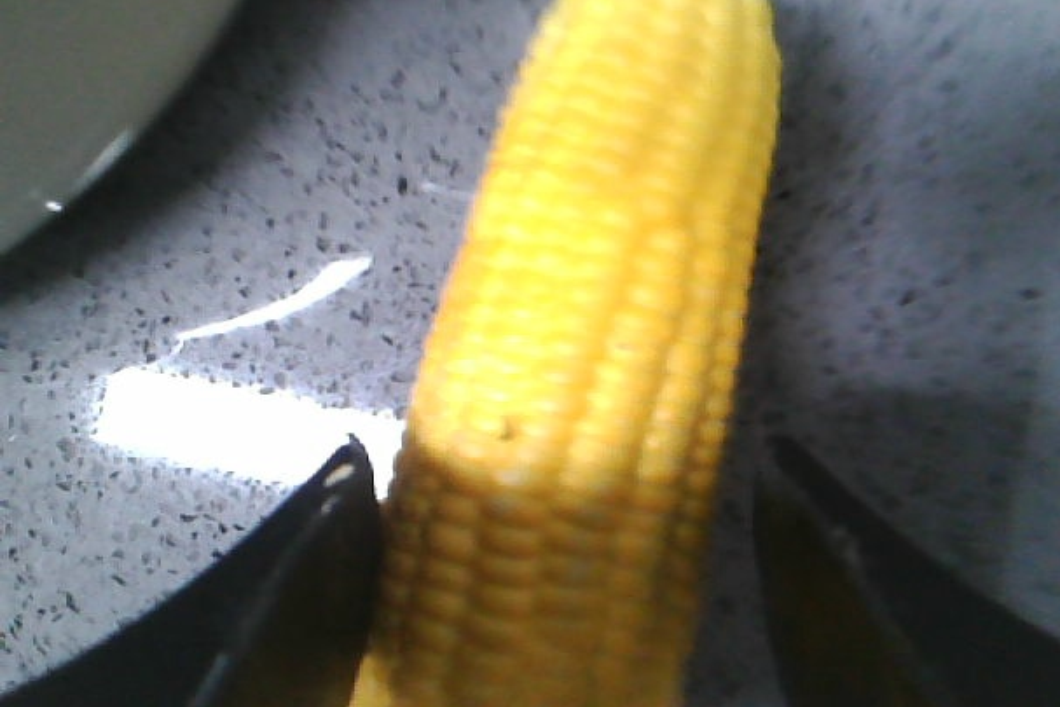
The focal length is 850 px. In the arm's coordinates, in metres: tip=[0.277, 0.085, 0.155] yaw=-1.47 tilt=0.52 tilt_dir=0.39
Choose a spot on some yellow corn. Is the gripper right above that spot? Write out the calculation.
Yellow corn: pixel (549, 507)
Going straight down, the gripper lands at: (570, 503)
Gap right in the picture ≈ -0.001 m
Gap up in the picture ≈ 0.002 m
Picture right, in the arm's axes = (cos(yaw), sin(yaw)) = (cos(-1.47), sin(-1.47)) = (0.101, -0.995)
Picture up, in the arm's axes = (-sin(yaw), cos(yaw)) = (0.995, 0.101)
Move = gap right × picture right + gap up × picture up = -0.001 × (0.101, -0.995) + 0.002 × (0.995, 0.101) = (0.002, 0.001) m
Target = tip + move = (0.277, 0.085) + (0.002, 0.001) = (0.279, 0.086) m
Distance to move = √(0.002² + 0.001²) = 0.002 m
Lined up (within 0.02 m)? 0.002 < 0.02, so yes
